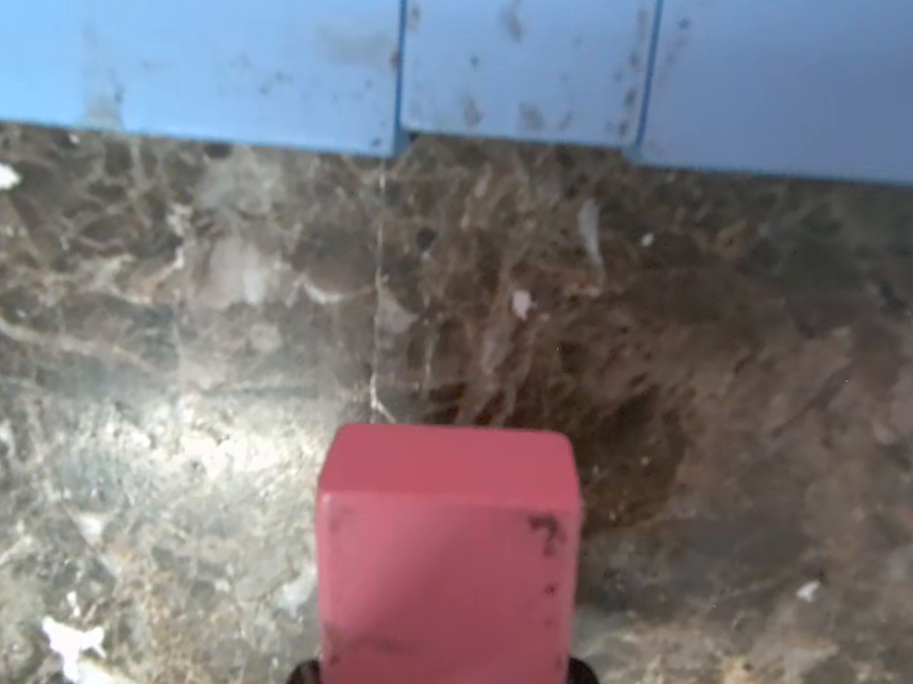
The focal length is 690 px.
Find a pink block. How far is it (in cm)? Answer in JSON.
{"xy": [450, 511], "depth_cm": 7.0}
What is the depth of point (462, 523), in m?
0.07
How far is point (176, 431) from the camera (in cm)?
11.2
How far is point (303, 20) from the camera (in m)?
0.08
